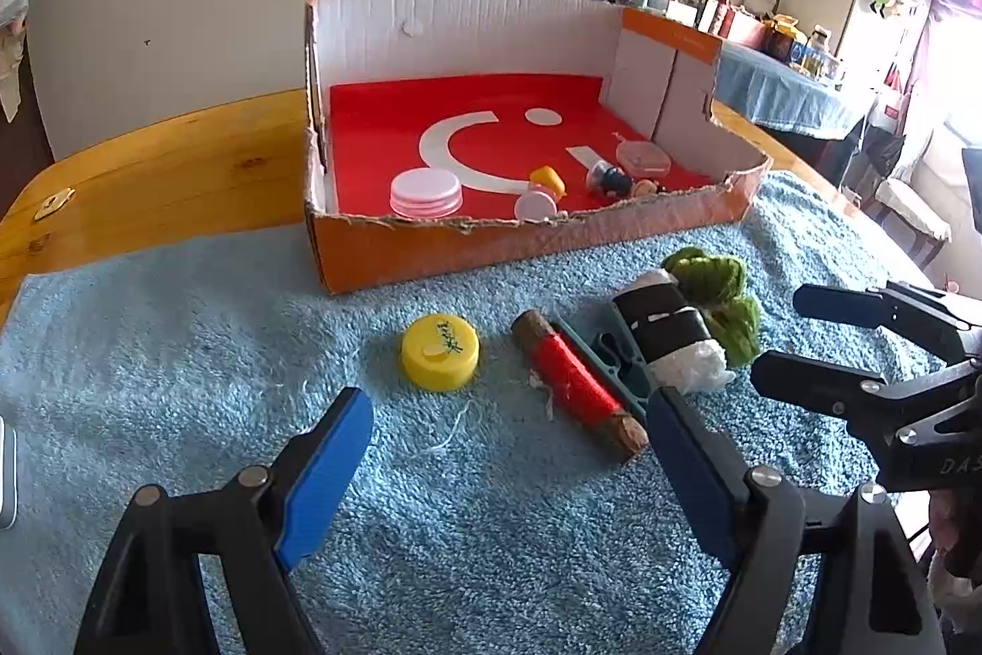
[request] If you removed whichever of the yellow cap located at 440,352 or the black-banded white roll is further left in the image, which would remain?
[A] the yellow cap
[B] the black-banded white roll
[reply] B
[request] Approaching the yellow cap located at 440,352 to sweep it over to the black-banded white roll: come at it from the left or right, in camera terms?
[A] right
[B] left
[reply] B
